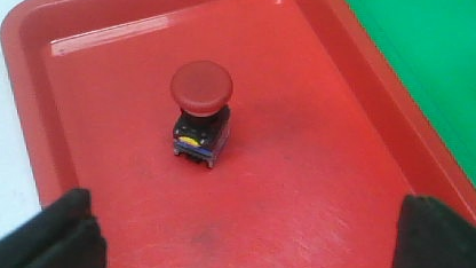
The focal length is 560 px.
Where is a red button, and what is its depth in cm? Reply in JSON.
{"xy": [201, 87], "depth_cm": 34.0}
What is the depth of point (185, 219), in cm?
37.0
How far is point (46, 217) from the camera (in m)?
0.092
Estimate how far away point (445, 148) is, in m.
0.387
